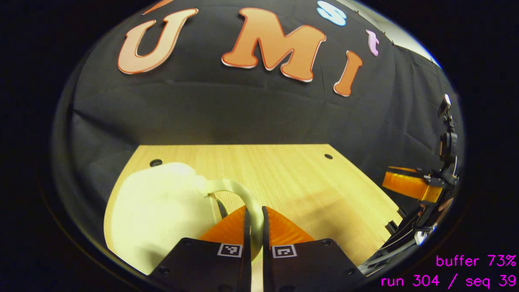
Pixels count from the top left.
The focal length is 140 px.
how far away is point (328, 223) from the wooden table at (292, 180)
approx 0.244 m
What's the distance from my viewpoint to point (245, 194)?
0.131 m from the camera.
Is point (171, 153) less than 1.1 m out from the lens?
Yes
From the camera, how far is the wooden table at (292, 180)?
Depth: 0.522 m.
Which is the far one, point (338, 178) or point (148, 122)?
I think point (338, 178).
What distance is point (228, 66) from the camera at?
Estimated at 0.399 m.
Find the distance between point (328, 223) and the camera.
Point (328, 223) sits about 0.330 m away.
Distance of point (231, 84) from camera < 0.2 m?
No
